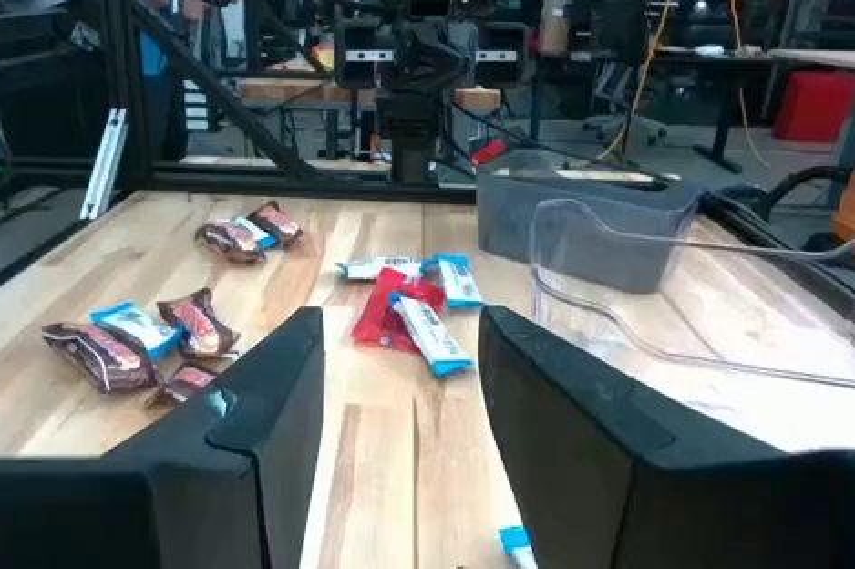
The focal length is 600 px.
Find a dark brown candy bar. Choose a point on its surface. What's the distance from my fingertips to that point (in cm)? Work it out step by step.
Where the fingertips would meet: at (417, 338), depth ≈ 10.9 cm
Dark brown candy bar: at (117, 369), depth ≈ 37.5 cm
Forward = object depth - fingertip depth = 37.5 - 10.9 = 26.6 cm
Right of the fingertips ≈ -16.3 cm
Down from the fingertips ≈ 6.5 cm
Total distance = √(forward² + right² + down²) = √(26.6² + (-16.3)² + 6.5²) = 31.9 cm
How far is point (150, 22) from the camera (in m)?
0.711
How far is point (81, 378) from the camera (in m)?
0.397
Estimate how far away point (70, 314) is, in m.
0.475
